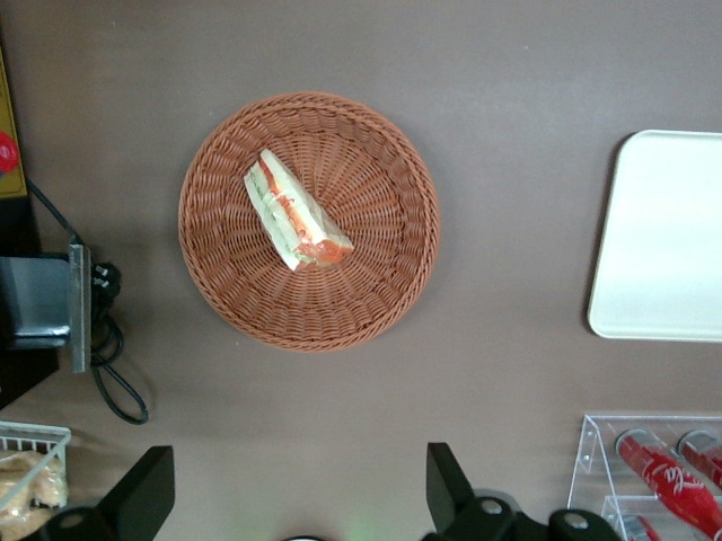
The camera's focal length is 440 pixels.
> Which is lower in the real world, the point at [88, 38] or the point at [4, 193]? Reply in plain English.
It's the point at [88, 38].
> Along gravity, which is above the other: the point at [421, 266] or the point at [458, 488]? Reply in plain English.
It's the point at [458, 488].
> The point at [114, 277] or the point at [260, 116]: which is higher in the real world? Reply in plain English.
It's the point at [260, 116].
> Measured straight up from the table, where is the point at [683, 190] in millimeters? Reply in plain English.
It's 0 mm up.
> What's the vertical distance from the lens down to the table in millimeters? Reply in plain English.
It's 541 mm up.
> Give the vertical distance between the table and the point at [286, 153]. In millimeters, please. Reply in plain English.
It's 15 mm up.
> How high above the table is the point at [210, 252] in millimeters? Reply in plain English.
Its height is 34 mm.
